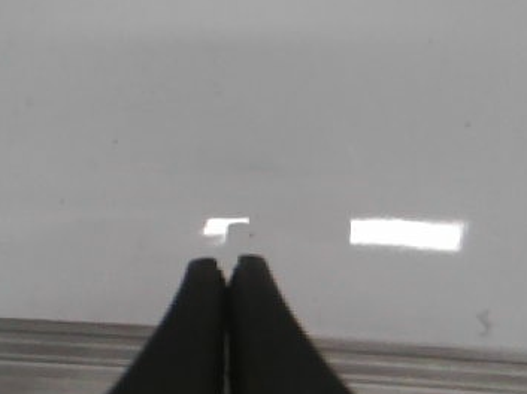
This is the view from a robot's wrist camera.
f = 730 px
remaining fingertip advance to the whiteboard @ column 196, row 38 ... 0.065 m
